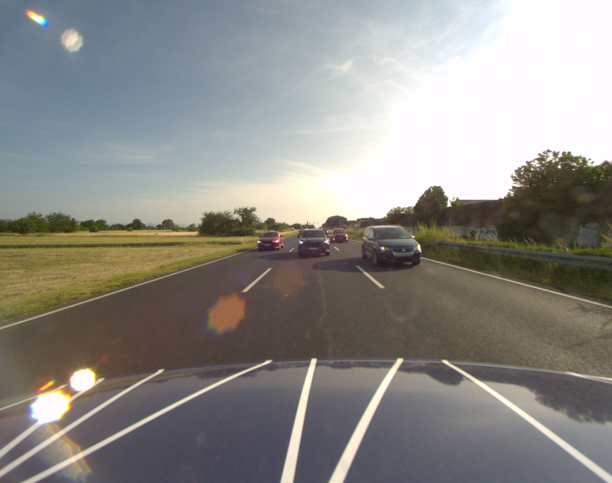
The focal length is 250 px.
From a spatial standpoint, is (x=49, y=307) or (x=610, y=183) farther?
(x=610, y=183)

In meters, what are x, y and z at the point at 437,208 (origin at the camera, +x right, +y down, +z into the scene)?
(28.55, -7.29, 54.17)

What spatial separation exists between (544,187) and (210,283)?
34040 millimetres

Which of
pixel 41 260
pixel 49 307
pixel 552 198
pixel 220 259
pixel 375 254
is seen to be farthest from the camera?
pixel 552 198

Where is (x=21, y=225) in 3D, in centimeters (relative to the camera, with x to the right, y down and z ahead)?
(-7741, -437, 7184)

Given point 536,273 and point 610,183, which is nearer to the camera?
point 536,273

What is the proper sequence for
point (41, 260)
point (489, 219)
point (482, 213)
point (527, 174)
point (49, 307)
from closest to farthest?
point (49, 307), point (41, 260), point (527, 174), point (489, 219), point (482, 213)

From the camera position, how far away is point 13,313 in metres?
6.07

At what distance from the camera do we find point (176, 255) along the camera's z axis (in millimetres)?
25208

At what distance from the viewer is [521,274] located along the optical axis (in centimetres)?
763

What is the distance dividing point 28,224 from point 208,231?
160ft

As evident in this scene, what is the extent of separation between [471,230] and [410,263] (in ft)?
131

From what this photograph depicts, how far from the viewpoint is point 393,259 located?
12685 mm

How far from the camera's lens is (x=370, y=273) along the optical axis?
29.6 feet

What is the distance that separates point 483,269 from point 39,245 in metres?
51.8

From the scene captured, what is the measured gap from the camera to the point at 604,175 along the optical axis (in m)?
25.6

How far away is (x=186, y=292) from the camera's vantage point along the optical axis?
7501mm

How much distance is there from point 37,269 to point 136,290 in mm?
15507

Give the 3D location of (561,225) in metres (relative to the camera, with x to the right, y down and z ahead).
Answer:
(30.62, -1.84, 29.44)

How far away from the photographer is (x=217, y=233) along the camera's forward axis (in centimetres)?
7389

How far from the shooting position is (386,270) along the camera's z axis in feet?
32.1

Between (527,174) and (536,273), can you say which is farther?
(527,174)

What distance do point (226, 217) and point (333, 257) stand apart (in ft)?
212
